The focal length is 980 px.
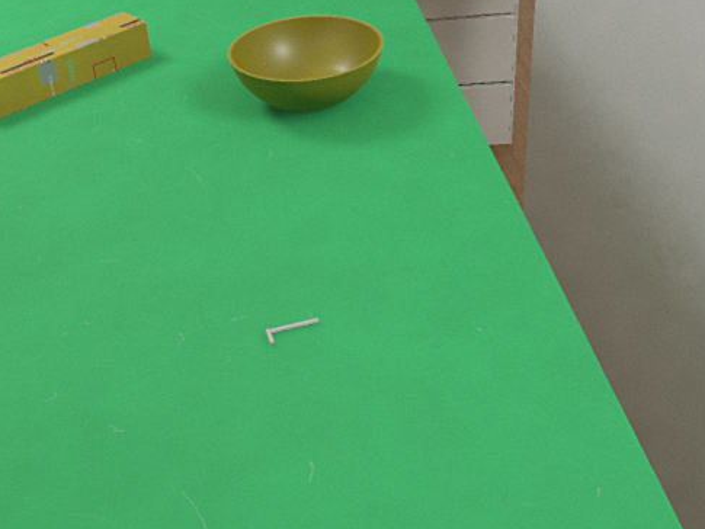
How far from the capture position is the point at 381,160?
0.798 m

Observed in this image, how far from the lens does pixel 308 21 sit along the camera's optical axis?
0.924 metres

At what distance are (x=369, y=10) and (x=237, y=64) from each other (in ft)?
0.754

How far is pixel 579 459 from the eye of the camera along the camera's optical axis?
0.536 metres

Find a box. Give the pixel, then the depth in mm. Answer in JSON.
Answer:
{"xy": [55, 66], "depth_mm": 918}

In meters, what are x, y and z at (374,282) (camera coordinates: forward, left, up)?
(0.669, -0.015, -0.012)

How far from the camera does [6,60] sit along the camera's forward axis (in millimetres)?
915

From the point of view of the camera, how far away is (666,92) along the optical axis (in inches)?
49.04

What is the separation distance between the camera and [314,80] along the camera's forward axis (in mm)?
814

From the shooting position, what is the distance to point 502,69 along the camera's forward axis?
7.090 feet

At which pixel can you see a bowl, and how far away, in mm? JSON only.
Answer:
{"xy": [307, 58], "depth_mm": 929}

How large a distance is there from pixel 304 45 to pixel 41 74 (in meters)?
0.252

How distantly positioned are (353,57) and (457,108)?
0.383 feet

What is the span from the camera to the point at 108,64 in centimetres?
95.8

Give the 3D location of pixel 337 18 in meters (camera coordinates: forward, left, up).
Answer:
(0.917, 0.014, 0.231)
